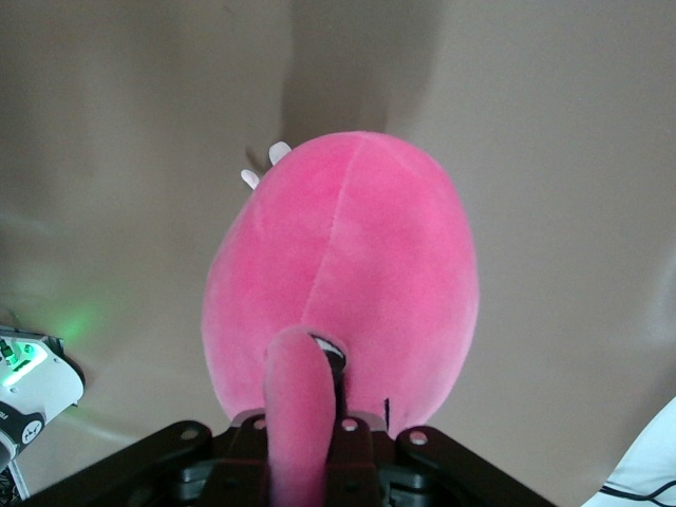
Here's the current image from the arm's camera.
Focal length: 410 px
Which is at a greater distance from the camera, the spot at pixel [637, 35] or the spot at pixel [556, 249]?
the spot at pixel [556, 249]
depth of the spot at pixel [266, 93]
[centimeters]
46.1 centimetres
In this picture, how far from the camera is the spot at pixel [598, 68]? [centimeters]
40.4 centimetres
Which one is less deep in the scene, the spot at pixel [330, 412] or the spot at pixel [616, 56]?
the spot at pixel [330, 412]
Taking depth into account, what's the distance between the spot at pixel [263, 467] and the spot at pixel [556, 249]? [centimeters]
49.9 centimetres
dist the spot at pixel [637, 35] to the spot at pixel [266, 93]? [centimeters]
37.4 centimetres
